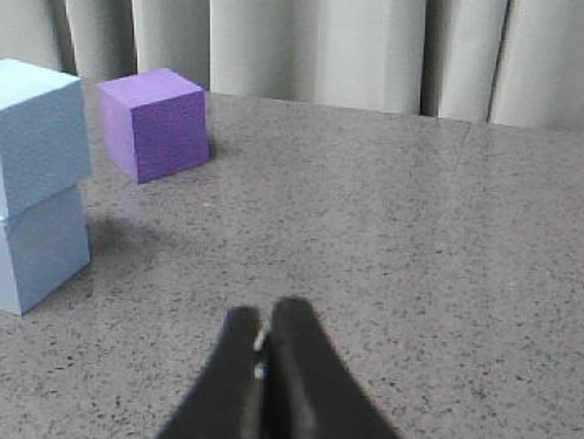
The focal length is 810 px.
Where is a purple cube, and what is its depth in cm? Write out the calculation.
Location: (153, 111)
Edge pixels: (103, 136), (204, 113)
Size in pixels = √((204 - 103)² + (136 - 113)²) = 104 px
Real size ≈ 7.9 cm
Distance from the camera = focal length × real size / size in pixels = 810 × 7.9 / 104 = 61.5 cm
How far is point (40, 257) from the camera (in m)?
0.454
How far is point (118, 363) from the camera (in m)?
0.413
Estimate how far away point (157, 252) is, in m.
0.505
